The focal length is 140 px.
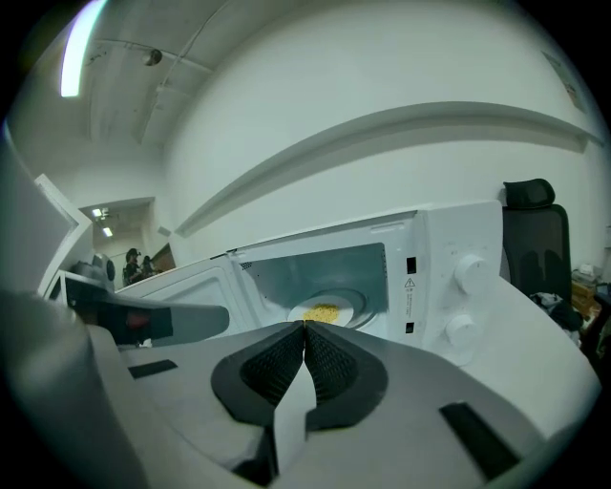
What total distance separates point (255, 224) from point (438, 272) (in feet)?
3.90

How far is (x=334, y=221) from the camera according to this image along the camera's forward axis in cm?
85.8

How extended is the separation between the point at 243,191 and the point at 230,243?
547 millimetres

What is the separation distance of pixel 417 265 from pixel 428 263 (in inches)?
0.97

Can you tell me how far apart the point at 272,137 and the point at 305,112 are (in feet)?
0.79

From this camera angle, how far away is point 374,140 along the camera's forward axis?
0.64 m

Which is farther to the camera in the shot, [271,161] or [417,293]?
[271,161]

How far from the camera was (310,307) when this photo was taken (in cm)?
34.6

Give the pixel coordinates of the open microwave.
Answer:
(449,278)

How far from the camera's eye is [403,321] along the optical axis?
0.18 m

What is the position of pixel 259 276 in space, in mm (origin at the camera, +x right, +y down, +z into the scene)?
(-119, 74, 352)

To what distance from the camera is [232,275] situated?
28.2 cm

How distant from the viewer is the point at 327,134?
2.106ft

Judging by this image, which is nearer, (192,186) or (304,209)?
(304,209)

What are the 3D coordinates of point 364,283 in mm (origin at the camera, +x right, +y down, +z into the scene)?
(180, 112, 425)

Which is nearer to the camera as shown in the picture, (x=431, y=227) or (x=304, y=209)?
(x=431, y=227)

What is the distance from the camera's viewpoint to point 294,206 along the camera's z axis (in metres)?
0.95

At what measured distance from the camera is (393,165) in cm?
64.2
